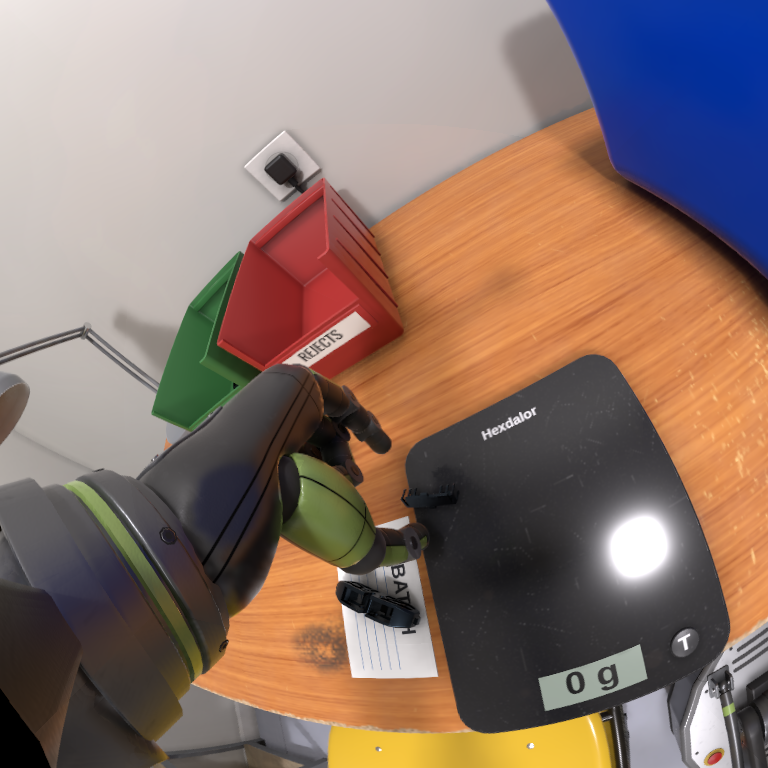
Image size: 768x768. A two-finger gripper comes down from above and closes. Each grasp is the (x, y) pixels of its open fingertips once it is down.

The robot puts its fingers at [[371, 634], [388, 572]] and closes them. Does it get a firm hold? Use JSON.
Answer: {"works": true}

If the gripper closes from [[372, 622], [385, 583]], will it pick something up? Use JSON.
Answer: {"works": true}

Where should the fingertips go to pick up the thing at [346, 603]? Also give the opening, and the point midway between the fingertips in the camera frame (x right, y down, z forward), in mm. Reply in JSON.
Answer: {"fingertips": [[371, 626], [386, 579]], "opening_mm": 40, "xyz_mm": [-4, 164, 211]}

